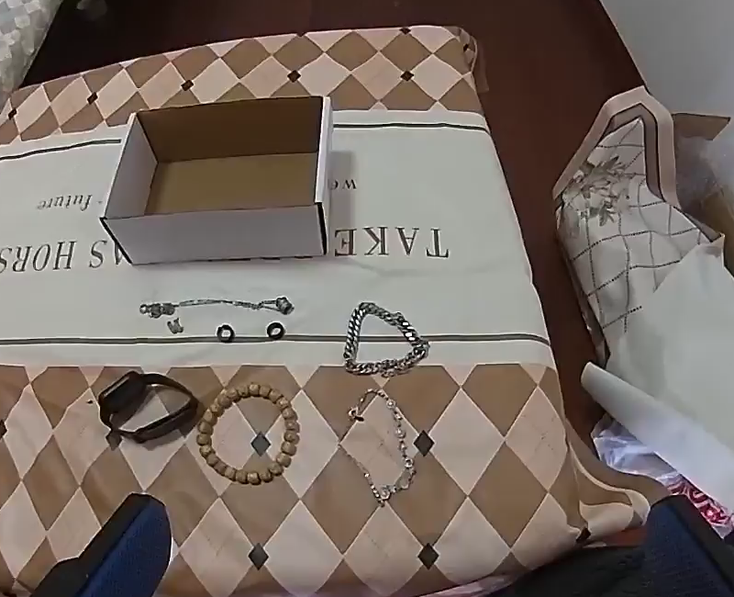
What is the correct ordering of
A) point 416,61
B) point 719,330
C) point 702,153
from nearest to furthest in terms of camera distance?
1. point 416,61
2. point 719,330
3. point 702,153

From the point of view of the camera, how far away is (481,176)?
51.3 centimetres

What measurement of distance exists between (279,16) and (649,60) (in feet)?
2.95

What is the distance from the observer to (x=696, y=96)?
905 mm

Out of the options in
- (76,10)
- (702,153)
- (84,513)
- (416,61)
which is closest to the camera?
(84,513)

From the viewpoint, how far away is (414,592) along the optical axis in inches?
14.73

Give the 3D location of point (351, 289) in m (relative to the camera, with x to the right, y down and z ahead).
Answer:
(-0.012, -0.007, 0.460)

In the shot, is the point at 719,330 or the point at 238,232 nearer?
the point at 238,232

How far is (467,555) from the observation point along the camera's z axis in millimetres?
368

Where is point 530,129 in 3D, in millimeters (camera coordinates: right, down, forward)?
(343, -366, 1139)

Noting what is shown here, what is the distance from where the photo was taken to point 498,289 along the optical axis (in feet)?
1.51

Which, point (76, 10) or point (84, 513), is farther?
point (76, 10)

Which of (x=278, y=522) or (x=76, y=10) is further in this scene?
(x=76, y=10)

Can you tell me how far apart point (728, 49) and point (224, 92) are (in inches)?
33.03

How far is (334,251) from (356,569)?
25.5 centimetres

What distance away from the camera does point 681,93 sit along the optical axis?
37.68 inches

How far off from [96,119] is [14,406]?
1.058 ft

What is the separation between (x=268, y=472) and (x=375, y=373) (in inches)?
4.35

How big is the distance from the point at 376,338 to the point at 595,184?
20.82 inches

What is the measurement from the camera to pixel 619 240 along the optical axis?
0.76 m

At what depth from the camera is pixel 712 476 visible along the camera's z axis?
23.29 inches

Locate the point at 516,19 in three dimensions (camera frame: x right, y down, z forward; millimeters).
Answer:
(374, -733, 1317)

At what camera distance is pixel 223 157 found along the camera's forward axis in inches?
20.67
